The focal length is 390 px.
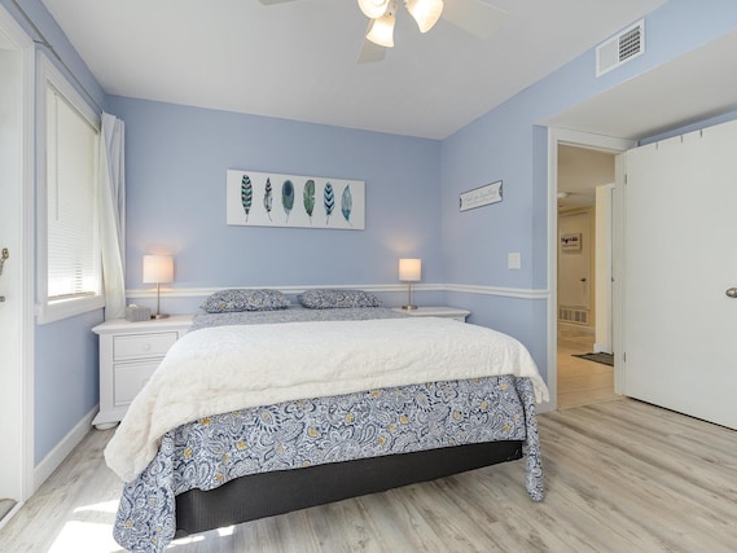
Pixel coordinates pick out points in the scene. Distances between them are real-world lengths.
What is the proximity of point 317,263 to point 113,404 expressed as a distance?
74.2 inches

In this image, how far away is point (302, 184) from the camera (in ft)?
11.7

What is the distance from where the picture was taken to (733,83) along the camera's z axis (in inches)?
86.8

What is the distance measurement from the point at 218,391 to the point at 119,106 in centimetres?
284

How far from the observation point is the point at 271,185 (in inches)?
136

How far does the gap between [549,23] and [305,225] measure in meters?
2.35

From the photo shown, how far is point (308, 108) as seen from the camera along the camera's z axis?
3280 mm

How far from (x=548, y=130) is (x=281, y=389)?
2.70 meters

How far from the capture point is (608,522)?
1.60 metres

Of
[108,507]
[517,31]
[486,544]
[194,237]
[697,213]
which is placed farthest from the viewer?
[194,237]

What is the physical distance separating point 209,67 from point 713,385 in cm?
406

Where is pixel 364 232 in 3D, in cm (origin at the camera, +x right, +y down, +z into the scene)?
(-3, -43, 382)

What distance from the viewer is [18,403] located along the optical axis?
1.80 metres

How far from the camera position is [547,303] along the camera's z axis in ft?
9.73

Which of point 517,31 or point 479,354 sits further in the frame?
point 517,31

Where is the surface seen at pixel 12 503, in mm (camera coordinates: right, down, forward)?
(-1595, 1017, 1763)

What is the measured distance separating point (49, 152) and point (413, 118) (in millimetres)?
2660

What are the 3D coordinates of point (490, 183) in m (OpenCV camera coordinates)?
(1.06, -0.81, 3.34)

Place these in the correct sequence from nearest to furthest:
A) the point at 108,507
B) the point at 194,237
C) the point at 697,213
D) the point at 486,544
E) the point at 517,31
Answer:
the point at 486,544 < the point at 108,507 < the point at 517,31 < the point at 697,213 < the point at 194,237

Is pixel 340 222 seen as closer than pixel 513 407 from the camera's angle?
No

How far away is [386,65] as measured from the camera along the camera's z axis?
2587mm

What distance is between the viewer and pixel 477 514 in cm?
167

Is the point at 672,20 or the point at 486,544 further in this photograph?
the point at 672,20
